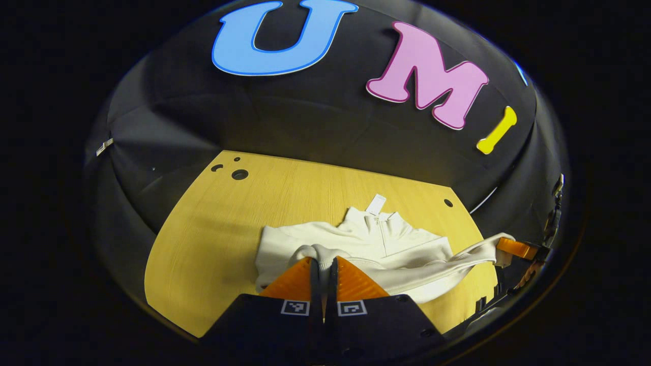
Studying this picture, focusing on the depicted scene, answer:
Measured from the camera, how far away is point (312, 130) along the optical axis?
421 millimetres

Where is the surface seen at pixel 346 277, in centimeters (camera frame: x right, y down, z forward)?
(1.5, 7.2, 9.7)

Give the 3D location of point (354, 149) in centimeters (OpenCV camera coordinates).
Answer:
(9.2, -13.2, 48.3)

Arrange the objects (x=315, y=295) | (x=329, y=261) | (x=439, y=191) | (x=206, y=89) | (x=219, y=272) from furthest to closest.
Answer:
(x=439, y=191) → (x=206, y=89) → (x=219, y=272) → (x=329, y=261) → (x=315, y=295)

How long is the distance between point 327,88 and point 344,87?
0.04 m

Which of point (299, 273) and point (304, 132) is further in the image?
point (304, 132)

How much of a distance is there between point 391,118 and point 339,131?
0.15 m

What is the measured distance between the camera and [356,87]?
0.30 m

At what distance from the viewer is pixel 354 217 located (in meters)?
0.41

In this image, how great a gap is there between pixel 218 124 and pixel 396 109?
0.50 m

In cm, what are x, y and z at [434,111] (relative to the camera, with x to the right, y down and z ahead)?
(29.3, -23.0, 31.7)

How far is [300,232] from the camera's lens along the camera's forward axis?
0.35 m

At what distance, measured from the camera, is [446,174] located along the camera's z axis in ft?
1.80

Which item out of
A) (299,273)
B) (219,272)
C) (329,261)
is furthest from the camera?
(219,272)

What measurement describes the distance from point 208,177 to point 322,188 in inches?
14.60

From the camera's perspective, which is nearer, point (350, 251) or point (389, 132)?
point (350, 251)

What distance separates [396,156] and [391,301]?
0.51m

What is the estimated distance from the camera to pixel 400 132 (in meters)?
0.40

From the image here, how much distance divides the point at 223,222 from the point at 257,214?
0.09 m

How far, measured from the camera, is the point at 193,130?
1.264 feet

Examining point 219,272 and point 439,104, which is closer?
point 219,272

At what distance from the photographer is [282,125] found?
0.41 metres

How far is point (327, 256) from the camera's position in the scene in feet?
0.42
